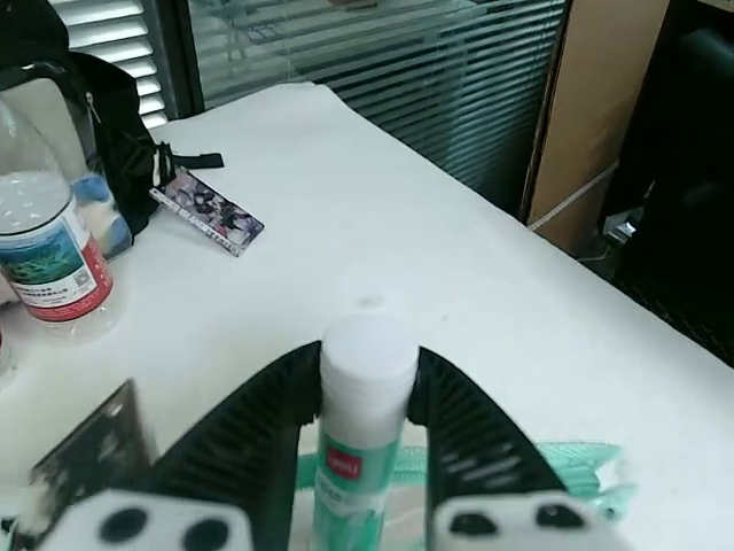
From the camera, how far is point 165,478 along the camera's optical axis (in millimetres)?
86

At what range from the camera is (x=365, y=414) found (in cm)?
12.4

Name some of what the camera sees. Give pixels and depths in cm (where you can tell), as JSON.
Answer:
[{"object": "small printed card", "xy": [212, 209], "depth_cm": 51.2}, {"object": "glue stick", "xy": [365, 396], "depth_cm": 12.1}, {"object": "black bag", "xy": [103, 126], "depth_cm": 42.0}, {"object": "water bottle", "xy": [46, 253]}]

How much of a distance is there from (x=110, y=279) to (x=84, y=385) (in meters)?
0.08

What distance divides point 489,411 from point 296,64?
747 mm

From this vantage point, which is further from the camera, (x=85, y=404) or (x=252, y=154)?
(x=252, y=154)

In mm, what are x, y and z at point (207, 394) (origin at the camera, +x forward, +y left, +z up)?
(397, 132, -91)

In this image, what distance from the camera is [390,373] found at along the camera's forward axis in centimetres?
11.9

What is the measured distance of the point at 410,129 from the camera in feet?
3.28

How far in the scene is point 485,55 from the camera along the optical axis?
3.364 ft

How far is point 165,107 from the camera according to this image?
66.5cm

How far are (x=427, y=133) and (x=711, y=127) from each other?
62.4 cm

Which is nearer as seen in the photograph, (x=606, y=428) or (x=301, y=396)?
(x=301, y=396)

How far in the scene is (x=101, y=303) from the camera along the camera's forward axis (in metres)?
0.41

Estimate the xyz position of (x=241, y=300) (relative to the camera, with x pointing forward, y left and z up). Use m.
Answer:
(0.466, 0.124, -0.022)

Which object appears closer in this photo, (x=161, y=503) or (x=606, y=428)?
(x=161, y=503)

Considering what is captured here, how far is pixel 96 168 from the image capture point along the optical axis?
16.80 inches

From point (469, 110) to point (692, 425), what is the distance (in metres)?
0.83
